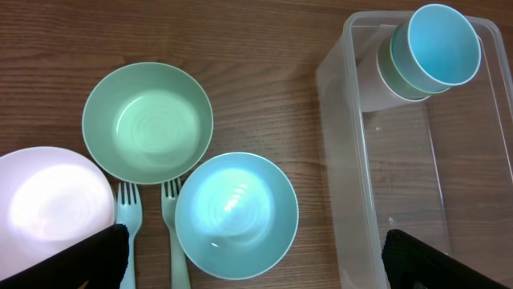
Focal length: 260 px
**Is the blue cup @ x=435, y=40 closer to the right or left edge of the photo?**
right

**Measured horizontally, which side edge of the photo is a shorter distance from the pale pink plate @ x=58, y=203: left or right?**
left

